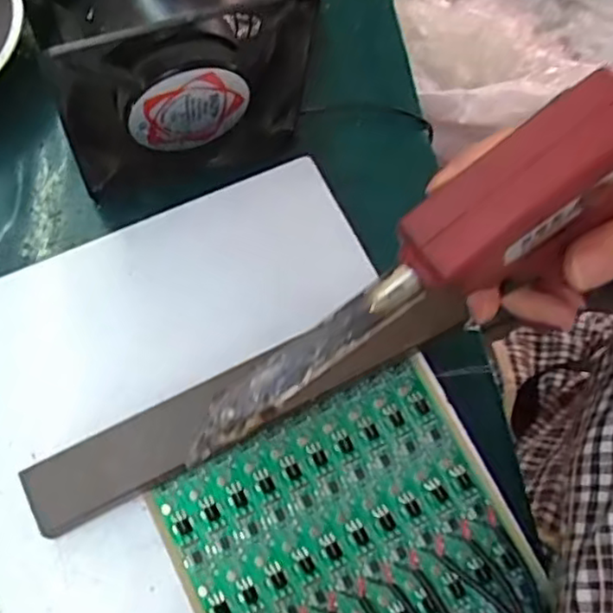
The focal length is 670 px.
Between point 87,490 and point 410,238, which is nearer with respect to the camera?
point 410,238

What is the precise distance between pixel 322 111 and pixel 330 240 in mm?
94

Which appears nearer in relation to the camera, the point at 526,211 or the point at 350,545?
the point at 526,211

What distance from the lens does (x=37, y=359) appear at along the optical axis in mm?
306

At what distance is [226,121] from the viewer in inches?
13.62

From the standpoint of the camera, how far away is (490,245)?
20.4 cm

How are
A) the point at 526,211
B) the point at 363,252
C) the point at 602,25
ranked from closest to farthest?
1. the point at 526,211
2. the point at 363,252
3. the point at 602,25

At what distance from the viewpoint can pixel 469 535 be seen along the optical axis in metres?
0.30

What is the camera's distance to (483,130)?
0.83 meters

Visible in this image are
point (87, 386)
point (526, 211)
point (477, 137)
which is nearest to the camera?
point (526, 211)

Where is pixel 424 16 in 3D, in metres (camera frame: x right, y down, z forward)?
(0.143, -0.366, 0.889)

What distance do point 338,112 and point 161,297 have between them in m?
0.16

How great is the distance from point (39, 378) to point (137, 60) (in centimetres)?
15.2

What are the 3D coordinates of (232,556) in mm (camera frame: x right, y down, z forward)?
(-34, 109, 287)

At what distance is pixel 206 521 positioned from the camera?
290mm

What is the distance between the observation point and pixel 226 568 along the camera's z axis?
285 mm

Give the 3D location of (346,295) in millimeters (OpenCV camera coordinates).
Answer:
(18, -5, 336)

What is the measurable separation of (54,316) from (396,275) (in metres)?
0.18

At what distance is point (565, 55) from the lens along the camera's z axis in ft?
3.14

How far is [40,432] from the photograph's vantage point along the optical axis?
29.4 centimetres

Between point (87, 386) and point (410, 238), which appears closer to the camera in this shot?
point (410, 238)

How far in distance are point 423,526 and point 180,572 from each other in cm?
10.9

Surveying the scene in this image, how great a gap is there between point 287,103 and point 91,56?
12.5 cm
